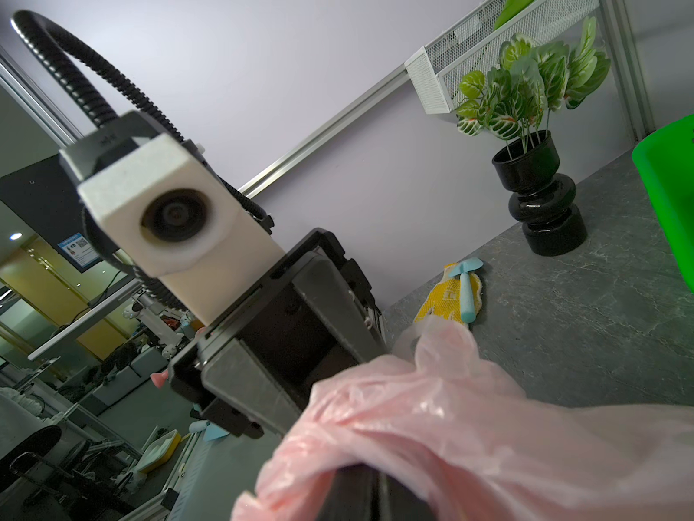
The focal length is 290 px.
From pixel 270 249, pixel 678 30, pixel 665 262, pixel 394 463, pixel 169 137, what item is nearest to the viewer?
pixel 394 463

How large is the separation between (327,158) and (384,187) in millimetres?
136

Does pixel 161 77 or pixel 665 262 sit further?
pixel 161 77

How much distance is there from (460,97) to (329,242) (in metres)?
0.42

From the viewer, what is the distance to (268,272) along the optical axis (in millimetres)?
149

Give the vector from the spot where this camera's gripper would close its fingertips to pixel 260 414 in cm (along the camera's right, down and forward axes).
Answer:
(-4.5, 1.3, 3.3)

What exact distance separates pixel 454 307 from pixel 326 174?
14.45 inches

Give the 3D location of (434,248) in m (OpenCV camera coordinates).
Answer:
(0.208, -0.028, 0.670)

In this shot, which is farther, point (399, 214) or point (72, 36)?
point (399, 214)

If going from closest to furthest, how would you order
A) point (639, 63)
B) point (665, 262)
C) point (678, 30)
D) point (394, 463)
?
point (394, 463)
point (665, 262)
point (678, 30)
point (639, 63)

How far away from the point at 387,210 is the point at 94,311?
0.68 m

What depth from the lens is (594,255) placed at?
0.42m

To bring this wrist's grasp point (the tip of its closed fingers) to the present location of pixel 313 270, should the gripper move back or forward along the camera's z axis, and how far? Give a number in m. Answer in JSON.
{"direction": "forward", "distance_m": 0.050}

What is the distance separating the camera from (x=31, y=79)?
1.962 ft

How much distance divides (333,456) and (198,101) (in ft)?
2.24

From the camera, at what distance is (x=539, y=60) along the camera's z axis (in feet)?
1.28

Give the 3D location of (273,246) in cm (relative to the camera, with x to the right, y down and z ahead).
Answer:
(-3.6, -0.7, 15.0)

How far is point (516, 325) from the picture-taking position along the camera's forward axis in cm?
42.2

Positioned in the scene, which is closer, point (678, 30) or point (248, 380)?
point (248, 380)

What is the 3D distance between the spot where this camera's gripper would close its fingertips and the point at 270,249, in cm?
8.9

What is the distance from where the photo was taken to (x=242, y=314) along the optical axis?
0.473ft

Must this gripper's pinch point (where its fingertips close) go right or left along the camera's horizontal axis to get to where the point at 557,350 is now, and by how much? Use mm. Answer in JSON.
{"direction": "right", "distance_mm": 262}

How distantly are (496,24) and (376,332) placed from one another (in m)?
0.62

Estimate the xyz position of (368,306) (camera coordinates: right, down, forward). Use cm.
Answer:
(1.4, 2.6, 17.8)

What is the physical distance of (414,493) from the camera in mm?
67

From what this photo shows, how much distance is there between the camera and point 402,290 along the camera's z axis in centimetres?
70.9

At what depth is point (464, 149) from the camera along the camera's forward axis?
598 millimetres
